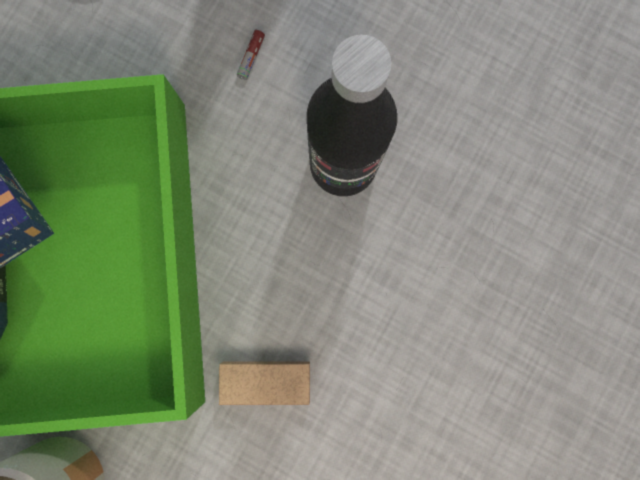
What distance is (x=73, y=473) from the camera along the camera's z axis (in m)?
0.462

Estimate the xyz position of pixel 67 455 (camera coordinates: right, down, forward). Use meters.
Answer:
(-0.196, 0.167, 0.476)

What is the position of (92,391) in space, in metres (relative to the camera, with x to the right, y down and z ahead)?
(-0.192, 0.128, 0.519)

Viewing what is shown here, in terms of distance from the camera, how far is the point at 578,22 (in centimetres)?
55.3

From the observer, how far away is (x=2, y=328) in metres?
0.497

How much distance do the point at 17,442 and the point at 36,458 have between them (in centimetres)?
8.5

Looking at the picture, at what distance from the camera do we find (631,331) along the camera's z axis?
527 mm

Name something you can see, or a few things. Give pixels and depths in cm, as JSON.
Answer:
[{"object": "battery", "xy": [250, 54], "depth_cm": 53.9}, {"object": "box", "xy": [264, 383], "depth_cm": 50.1}]

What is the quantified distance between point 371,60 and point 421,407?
0.320m

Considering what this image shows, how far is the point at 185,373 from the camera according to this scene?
456mm

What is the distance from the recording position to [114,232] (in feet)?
1.744

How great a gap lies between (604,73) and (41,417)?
1.810ft

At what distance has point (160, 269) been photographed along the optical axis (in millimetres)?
529

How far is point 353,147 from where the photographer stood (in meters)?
0.385

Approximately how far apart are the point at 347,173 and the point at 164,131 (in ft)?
0.476
